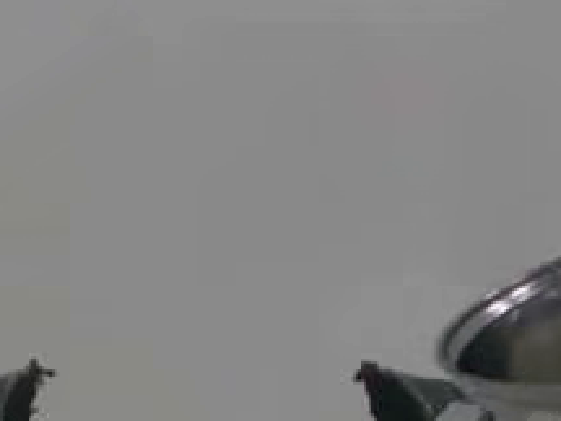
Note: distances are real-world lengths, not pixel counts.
The segment joining point [133, 237] and point [453, 214] has a length of 0.250 meters.
Relative to the camera, point [133, 237] sits at a depth of 0.648 meters.
The distance between the lens and point [453, 214] is 0.692 meters.
The 3D distance between point [55, 11] and point [11, 328] comes to 0.244 meters.
Point [154, 196] lies at a distance from point [448, 76] of about 0.247 meters.
In this image, the depth of point [102, 66] is roughly 0.638 meters.
The depth of point [448, 76] is 0.688 meters.
In camera coordinates, point [11, 328] has a depth of 0.634 meters.
